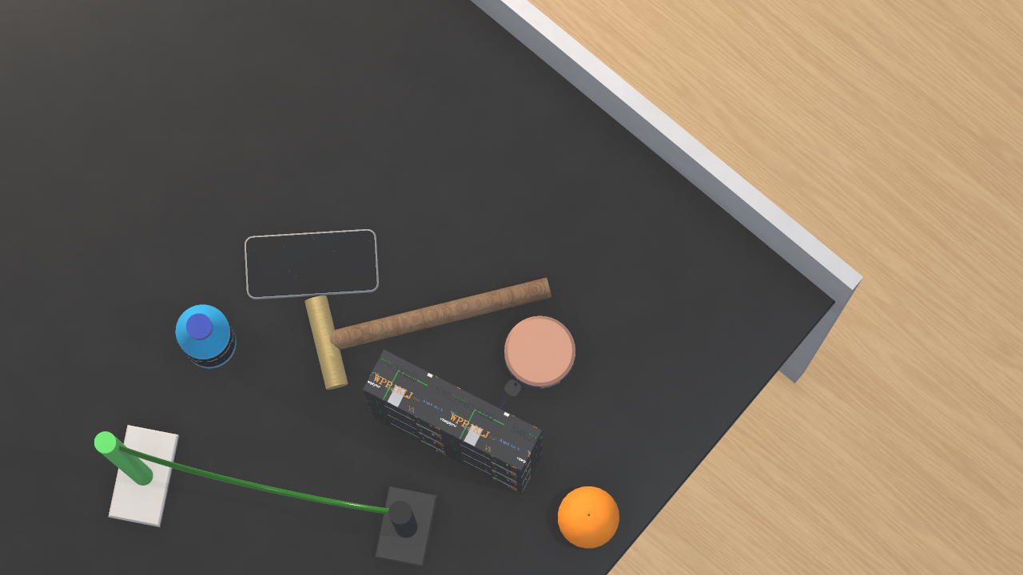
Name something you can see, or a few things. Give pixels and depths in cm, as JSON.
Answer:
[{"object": "box", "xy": [453, 422], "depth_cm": 413.4}, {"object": "key", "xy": [510, 391], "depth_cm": 444.1}]

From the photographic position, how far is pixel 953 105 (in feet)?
17.411

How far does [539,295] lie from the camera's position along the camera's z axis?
4438 millimetres

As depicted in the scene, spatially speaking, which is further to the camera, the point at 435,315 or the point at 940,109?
the point at 940,109

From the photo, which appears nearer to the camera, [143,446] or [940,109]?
[143,446]

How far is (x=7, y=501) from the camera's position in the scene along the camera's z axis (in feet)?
14.529

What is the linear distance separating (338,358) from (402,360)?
297 millimetres

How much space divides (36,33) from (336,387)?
57.0 centimetres

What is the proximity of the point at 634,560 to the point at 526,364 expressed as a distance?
2.853 ft

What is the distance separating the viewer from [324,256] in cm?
446.0

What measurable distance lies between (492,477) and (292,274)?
346mm

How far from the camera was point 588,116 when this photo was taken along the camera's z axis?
449.1cm

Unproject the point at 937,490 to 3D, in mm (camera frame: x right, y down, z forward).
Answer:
(602, 287, 5229)

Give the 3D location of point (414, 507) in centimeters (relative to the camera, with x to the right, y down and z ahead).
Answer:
(-11.6, 26.2, 441.0)

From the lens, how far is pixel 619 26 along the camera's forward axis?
532.5cm

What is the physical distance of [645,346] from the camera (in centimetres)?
445.1

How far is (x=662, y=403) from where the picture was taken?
444.1cm
